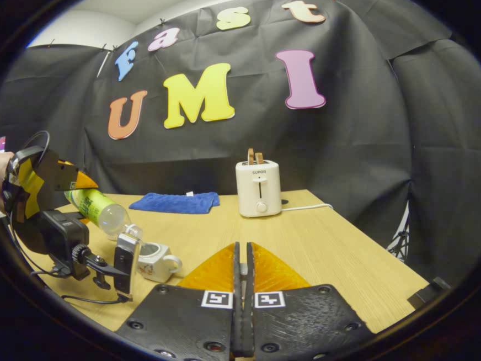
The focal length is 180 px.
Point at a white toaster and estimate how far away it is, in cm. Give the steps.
Pixel: (257, 175)
Opposite edges: (237, 190), (279, 187)
Size in the image = sqrt((279 - 237)**2 + (190 - 187)**2) = 42 px
Physical size ~ 12.0 cm
Distance from the camera = focal length * physical size / size in the image = 180 * 12.0 / 42 = 51.4 cm
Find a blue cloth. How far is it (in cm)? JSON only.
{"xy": [157, 202], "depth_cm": 66.9}
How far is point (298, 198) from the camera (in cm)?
66.4
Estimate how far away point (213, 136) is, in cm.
75.7
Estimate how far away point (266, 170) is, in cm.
49.0
